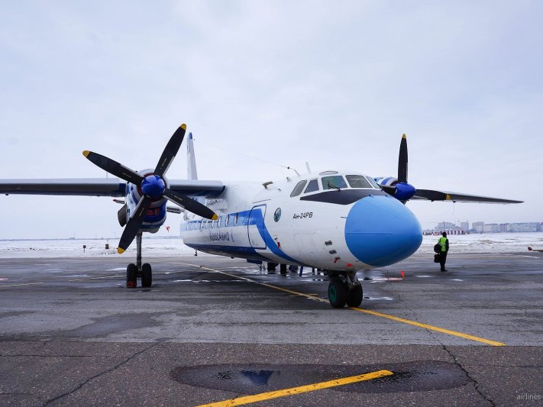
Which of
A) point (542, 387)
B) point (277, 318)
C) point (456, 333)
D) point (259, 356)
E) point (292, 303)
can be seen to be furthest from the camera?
point (292, 303)

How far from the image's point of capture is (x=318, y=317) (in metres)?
8.08

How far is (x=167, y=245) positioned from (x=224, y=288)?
68986 millimetres

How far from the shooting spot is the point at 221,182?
55.6ft

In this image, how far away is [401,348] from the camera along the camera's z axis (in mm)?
5593

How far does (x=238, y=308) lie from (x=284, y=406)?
571cm

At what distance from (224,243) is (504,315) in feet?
33.1

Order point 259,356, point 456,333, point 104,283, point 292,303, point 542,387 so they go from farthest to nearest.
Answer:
point 104,283 > point 292,303 > point 456,333 > point 259,356 > point 542,387

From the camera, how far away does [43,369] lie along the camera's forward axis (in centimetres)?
484

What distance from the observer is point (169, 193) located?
1348 centimetres

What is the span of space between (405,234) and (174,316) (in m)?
4.92

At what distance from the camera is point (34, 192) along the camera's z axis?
53.4 ft

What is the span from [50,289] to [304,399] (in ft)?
41.2

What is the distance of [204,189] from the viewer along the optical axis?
16464mm

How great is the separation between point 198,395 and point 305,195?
6.66 m

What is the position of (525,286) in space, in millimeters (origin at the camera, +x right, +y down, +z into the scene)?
(7989, 2625, 12568)

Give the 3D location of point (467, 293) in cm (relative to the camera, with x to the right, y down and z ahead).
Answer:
(555, 255, 1130)

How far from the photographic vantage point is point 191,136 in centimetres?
2533

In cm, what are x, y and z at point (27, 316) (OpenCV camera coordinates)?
(-504, 234, 846)

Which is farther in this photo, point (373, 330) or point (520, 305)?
point (520, 305)

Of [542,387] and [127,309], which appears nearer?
[542,387]

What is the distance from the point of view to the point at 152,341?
615 cm

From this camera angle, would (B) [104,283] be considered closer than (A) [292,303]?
No
